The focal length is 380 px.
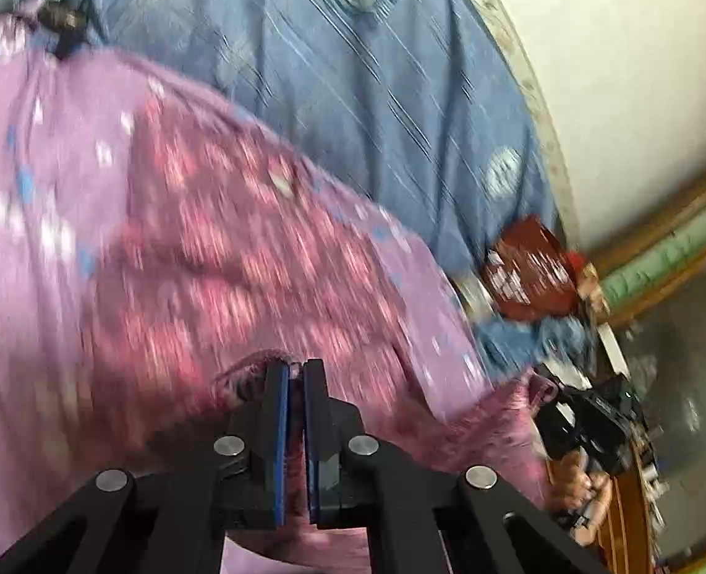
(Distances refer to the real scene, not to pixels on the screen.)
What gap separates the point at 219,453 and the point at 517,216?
3.280 feet

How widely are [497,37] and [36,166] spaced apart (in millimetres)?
1011

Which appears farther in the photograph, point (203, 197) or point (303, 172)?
point (303, 172)

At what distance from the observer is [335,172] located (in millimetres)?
608

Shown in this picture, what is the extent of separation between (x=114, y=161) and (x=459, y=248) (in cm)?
77.3

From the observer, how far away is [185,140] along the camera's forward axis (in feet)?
1.200

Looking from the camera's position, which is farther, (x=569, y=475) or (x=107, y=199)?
(x=569, y=475)

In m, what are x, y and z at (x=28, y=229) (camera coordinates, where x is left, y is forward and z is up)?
(0.220, 0.188, 0.038)

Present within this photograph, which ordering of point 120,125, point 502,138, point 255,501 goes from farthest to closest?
point 502,138
point 120,125
point 255,501

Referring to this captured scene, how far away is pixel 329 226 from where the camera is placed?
0.539 m

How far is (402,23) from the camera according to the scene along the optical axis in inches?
18.99

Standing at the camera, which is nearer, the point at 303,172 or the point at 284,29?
the point at 284,29

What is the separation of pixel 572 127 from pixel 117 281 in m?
1.386

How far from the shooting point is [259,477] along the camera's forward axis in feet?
0.228

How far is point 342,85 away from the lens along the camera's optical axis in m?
0.514

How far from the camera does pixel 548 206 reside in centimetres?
99.2

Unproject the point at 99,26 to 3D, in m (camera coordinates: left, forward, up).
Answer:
(0.291, 0.298, 0.316)

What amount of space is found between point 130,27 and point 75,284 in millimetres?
340

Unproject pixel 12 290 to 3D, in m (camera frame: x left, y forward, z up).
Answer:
(0.212, 0.168, -0.005)

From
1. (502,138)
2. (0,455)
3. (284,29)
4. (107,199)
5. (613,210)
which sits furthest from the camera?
(613,210)

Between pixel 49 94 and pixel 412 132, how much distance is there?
1.817 ft

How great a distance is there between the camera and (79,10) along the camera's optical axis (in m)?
0.267

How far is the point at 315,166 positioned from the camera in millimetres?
587
